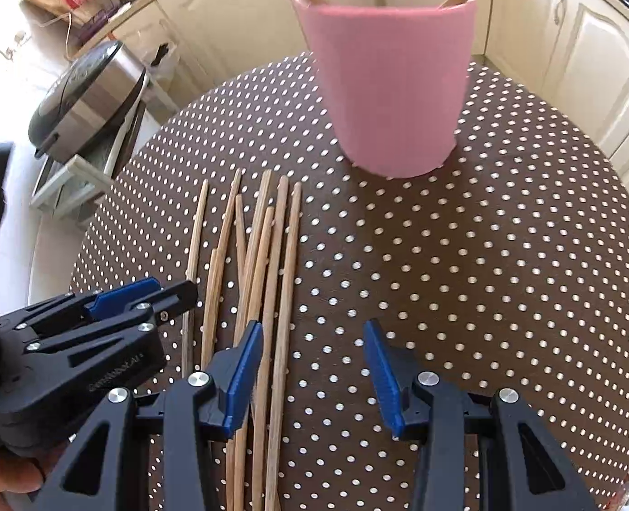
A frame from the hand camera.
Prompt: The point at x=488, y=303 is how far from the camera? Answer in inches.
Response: roughly 5.1 in

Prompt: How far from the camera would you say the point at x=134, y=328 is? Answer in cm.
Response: roughly 9.5 cm

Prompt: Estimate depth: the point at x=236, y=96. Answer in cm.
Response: roughly 22.7 cm

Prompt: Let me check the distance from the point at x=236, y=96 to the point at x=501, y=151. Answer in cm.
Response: roughly 23.1 cm

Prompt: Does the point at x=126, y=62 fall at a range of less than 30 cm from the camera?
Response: no

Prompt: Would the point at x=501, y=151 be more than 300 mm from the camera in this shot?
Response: no

